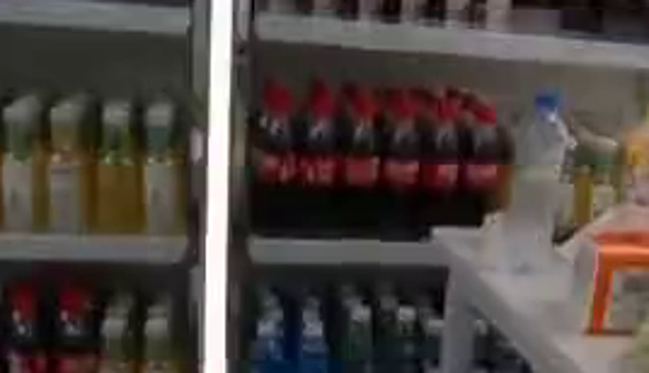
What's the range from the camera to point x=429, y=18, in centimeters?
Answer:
138.3 centimeters
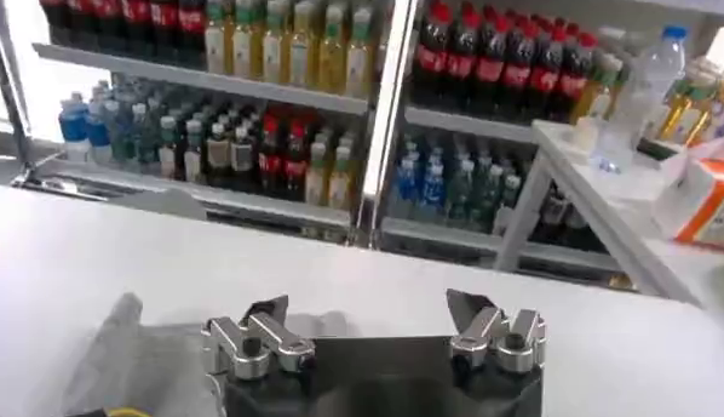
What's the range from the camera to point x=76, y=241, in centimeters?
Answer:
31.9 centimeters
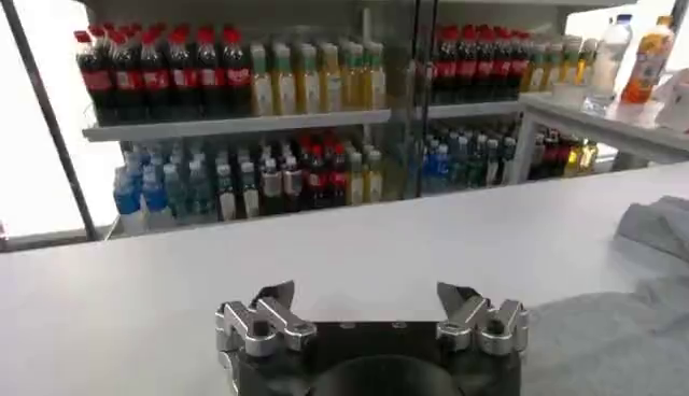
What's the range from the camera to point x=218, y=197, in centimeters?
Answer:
115.8 centimeters
